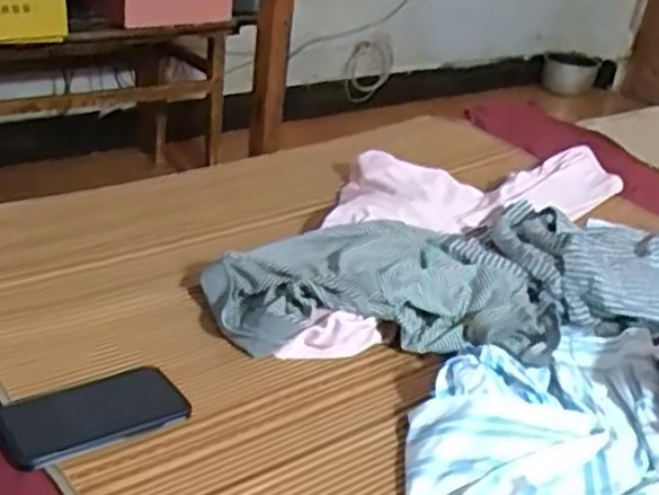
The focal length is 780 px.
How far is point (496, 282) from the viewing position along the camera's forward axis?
0.91 m

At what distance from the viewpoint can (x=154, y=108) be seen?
2.26 metres

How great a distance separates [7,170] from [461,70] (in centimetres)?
157.6

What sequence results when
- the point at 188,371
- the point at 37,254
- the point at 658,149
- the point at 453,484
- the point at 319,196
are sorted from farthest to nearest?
1. the point at 658,149
2. the point at 319,196
3. the point at 37,254
4. the point at 188,371
5. the point at 453,484

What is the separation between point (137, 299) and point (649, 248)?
0.65m

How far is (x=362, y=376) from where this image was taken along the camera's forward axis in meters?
0.77

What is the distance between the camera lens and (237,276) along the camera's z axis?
0.83 meters

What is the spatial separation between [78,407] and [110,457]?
0.07m

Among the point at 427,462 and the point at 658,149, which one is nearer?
the point at 427,462

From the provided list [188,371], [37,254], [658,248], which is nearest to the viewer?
[188,371]

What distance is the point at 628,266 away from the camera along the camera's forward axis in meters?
0.93

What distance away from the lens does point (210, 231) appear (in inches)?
40.00

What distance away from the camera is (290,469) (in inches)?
25.26

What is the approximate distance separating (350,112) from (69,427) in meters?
2.27

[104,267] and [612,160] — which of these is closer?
[104,267]

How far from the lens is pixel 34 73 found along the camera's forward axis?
2.06m

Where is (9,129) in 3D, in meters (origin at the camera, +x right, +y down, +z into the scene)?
(-0.924, -0.343, 2.173)

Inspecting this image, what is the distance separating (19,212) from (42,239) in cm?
8.9

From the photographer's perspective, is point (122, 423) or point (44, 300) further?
point (44, 300)

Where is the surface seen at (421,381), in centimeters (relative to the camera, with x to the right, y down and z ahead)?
(9.0, 13.4, 78.1)

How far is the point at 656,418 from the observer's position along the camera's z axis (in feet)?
2.44

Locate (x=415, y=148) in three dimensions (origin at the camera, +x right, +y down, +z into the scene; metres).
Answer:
(0.137, -0.162, 1.312)

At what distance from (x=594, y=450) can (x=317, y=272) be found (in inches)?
12.08
